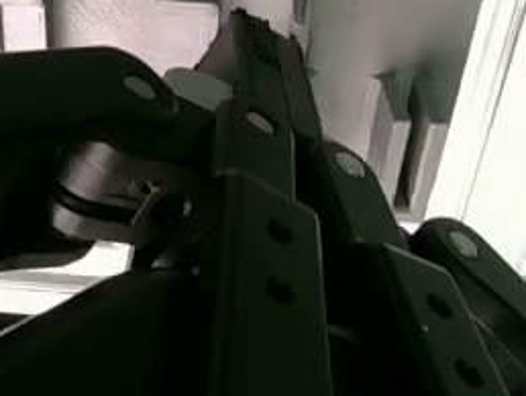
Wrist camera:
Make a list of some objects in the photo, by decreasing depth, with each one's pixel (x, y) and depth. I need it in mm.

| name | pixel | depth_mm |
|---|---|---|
| gray plastic block | [431, 101] | 226 |
| gray plastic block | [390, 127] | 221 |

